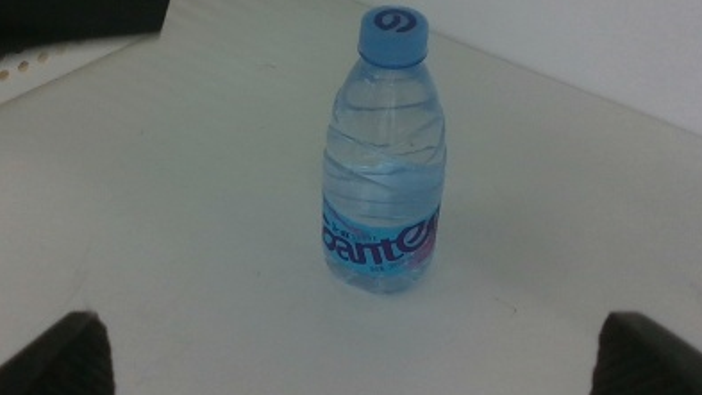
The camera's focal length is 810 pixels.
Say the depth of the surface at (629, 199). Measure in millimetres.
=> 528 millimetres.
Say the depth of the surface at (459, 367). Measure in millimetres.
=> 436 millimetres.
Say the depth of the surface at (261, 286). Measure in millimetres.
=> 472 millimetres.
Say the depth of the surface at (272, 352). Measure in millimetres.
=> 440 millimetres.
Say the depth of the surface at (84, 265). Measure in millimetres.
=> 479 millimetres.
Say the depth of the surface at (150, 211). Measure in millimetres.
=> 513 millimetres.
